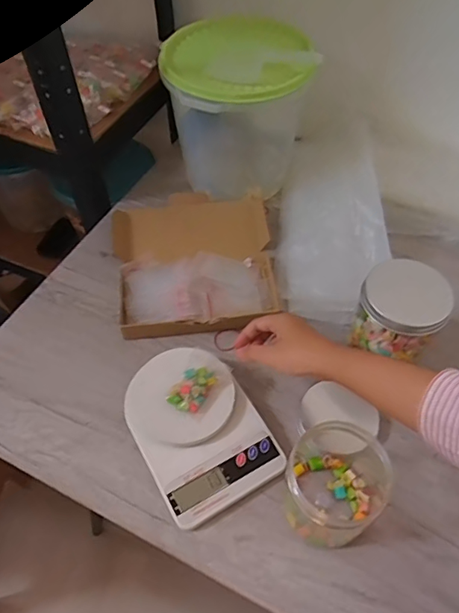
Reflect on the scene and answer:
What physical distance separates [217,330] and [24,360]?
0.24 m

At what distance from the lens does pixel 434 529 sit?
481 mm

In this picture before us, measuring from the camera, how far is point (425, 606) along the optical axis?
1.456 feet

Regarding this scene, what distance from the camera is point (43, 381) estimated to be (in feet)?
1.91

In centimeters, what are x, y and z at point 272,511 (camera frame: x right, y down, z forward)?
(4.4, 21.0, 48.9)

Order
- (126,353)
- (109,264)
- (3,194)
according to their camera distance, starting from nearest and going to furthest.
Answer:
(126,353) → (109,264) → (3,194)

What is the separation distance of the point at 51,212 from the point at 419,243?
835 mm

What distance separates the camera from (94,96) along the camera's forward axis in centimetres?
76.4

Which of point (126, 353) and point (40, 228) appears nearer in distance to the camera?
point (126, 353)

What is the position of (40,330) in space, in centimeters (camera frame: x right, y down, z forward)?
(-24.8, 3.2, 62.7)

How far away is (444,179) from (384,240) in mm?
198

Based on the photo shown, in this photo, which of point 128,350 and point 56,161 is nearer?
point 128,350

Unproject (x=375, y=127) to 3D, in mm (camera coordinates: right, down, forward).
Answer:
(239, -292, 780)

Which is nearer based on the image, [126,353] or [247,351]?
[247,351]

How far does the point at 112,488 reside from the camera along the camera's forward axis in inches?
19.77

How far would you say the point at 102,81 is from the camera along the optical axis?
779 millimetres

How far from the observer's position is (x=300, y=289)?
2.106 ft

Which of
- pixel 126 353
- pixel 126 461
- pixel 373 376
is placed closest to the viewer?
pixel 373 376

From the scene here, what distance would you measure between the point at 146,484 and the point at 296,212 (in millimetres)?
428

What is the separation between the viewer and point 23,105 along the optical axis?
2.401 feet

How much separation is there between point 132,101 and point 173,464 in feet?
1.95

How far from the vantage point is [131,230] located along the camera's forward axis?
726 millimetres

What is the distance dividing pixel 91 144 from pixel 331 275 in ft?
1.32
